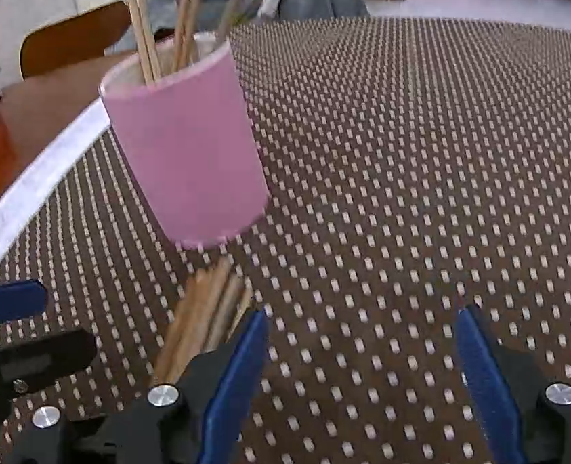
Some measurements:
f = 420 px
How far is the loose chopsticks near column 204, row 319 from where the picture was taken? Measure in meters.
Roughly 0.223 meters.
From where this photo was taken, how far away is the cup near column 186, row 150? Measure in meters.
0.221 meters, roughly.
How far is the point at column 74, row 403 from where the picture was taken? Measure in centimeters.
Around 19.9 centimeters.
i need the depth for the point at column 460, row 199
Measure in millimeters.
254 millimeters or so.
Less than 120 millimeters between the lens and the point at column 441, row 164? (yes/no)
No.
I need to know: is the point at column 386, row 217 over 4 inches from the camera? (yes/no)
Yes.
